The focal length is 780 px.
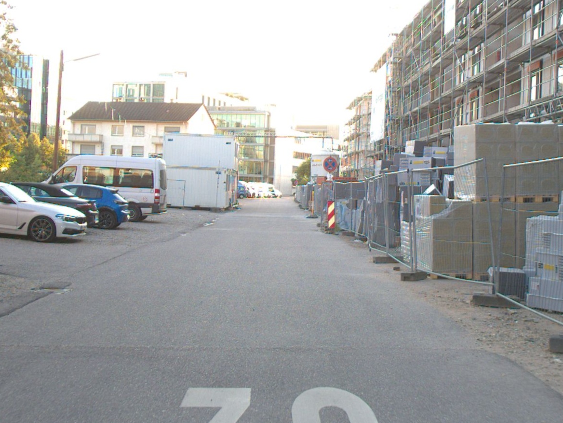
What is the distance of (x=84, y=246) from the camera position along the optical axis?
66.2ft

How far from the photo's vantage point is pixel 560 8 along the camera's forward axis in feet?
91.2

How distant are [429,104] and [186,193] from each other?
774 inches

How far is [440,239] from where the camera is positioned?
580 inches

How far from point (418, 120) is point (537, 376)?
49442 mm

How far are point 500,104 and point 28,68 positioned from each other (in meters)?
46.4

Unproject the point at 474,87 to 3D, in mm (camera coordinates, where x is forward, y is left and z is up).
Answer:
(39767, -9955, 6091)

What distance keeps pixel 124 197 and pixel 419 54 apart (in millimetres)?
32484

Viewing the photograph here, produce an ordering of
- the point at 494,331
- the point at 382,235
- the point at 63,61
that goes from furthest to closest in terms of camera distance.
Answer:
1. the point at 63,61
2. the point at 382,235
3. the point at 494,331

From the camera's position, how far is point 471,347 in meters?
7.82

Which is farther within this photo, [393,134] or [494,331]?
[393,134]

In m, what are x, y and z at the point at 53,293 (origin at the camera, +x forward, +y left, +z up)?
(11.60, 3.35, -1.14)

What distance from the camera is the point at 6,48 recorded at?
6589cm

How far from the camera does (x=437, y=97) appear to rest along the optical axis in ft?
164

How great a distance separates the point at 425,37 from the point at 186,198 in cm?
2042

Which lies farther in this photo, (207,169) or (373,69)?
(373,69)

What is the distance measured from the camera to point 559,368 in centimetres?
696

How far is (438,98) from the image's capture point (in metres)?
44.3

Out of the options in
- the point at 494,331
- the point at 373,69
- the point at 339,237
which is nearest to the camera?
the point at 494,331

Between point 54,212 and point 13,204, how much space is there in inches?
42.9

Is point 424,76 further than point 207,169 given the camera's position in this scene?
No

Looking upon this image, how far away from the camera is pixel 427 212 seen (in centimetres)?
1527

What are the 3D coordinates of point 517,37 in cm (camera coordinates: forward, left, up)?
(3465, -1069, 749)
